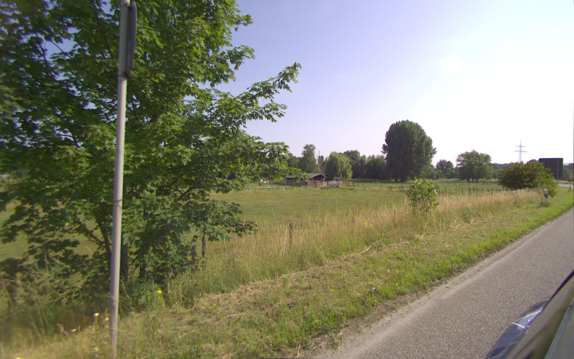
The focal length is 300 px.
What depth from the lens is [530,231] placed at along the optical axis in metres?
8.52

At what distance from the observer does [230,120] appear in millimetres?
5436

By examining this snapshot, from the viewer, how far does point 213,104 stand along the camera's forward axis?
14.9 ft

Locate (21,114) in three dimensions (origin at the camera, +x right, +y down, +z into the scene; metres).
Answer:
(-3.51, -0.80, 3.99)

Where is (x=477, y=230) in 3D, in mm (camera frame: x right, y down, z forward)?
(5413, 1458, 8251)

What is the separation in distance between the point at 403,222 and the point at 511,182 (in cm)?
3038

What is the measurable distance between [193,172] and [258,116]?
1645 mm

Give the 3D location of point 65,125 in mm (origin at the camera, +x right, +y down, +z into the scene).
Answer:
(-3149, -702, 4296)

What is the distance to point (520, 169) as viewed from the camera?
30.1m

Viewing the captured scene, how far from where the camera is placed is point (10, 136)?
17.6 feet

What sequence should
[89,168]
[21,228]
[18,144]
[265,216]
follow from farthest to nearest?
[265,216]
[18,144]
[21,228]
[89,168]

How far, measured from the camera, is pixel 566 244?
688 cm

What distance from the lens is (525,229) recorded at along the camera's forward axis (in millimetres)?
8568

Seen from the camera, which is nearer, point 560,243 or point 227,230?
point 560,243

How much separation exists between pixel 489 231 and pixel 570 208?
11509 millimetres

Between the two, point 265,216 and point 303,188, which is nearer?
point 265,216

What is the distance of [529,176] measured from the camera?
29.2 m

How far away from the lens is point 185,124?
178 inches

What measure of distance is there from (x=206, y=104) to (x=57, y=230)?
3.32 m

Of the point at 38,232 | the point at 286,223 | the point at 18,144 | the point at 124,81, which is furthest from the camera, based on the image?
the point at 286,223

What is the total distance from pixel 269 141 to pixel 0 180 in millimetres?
3507

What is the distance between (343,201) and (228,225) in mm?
23797
